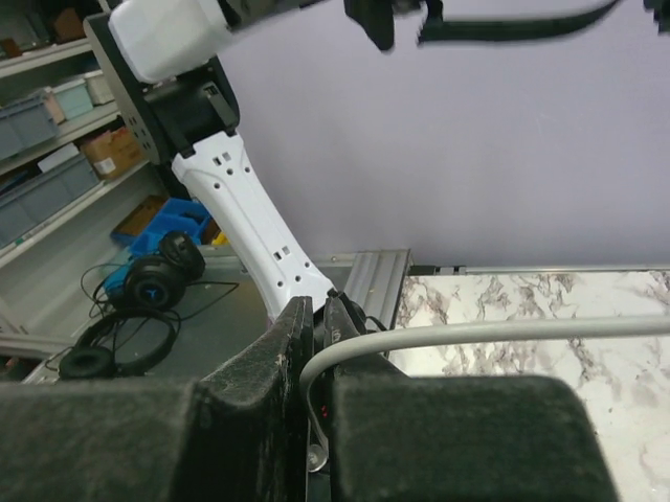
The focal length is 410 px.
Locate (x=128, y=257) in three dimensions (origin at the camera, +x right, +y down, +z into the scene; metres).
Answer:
(-1.192, 0.021, 2.314)

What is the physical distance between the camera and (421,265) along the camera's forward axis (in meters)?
0.702

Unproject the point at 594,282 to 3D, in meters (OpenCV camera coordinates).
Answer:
(0.348, 0.039, 0.552)

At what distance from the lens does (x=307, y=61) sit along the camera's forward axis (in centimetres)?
55.5

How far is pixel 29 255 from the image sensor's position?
2.091 metres

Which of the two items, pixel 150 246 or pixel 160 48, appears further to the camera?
pixel 150 246

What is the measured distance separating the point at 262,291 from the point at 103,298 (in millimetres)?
492

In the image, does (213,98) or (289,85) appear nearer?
(213,98)

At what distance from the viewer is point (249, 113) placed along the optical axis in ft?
2.052

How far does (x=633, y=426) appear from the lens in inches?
15.47

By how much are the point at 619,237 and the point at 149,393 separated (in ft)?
2.282

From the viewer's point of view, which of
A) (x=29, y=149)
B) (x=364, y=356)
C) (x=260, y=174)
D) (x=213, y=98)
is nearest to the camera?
(x=364, y=356)

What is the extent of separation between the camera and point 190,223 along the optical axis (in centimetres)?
227.2

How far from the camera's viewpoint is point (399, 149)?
1.968ft

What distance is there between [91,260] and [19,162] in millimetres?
839

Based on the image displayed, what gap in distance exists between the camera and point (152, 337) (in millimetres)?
682

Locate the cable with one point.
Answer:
(503, 329)

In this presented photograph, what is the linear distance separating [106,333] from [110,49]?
1.755ft
